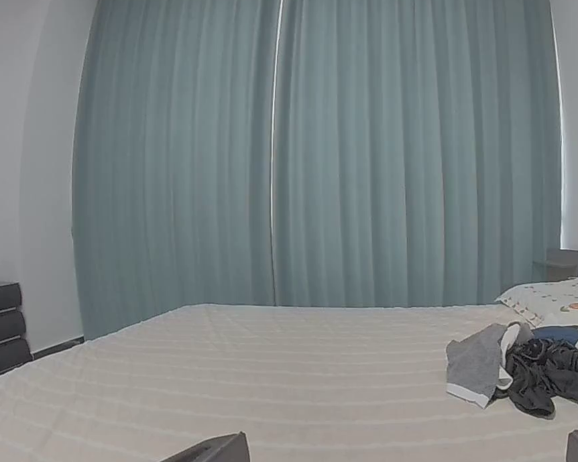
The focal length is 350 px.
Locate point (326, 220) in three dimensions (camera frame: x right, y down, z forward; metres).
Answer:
(0.213, -0.063, 2.014)

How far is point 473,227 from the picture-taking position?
1.76 m

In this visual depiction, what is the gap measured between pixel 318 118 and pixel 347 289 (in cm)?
101.1

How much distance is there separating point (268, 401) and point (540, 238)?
1.78 m

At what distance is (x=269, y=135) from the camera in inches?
83.28

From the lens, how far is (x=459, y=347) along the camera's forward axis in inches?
27.21

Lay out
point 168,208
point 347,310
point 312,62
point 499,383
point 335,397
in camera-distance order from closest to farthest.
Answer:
point 499,383 < point 335,397 < point 347,310 < point 312,62 < point 168,208

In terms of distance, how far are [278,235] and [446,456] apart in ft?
5.64

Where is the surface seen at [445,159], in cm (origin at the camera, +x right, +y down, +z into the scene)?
(85.0, -42.2, 180.3)

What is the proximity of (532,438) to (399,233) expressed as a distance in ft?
5.01

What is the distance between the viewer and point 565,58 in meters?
1.45

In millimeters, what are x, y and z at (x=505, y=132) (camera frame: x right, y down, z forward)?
(1187, -602, 1699)

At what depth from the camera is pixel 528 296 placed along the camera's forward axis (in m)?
1.16

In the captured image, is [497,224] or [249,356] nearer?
[249,356]

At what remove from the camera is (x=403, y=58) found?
1.88 meters

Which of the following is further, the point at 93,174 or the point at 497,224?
the point at 93,174

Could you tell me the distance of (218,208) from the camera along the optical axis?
2.22 m

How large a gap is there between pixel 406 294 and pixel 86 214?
2339 millimetres

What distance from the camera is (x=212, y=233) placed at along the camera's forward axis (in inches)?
88.02

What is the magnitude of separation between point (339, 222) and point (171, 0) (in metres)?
2.07

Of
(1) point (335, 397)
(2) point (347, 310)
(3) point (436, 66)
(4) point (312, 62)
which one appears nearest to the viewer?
(1) point (335, 397)

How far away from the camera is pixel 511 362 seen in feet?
2.02

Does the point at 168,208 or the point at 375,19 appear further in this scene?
the point at 168,208
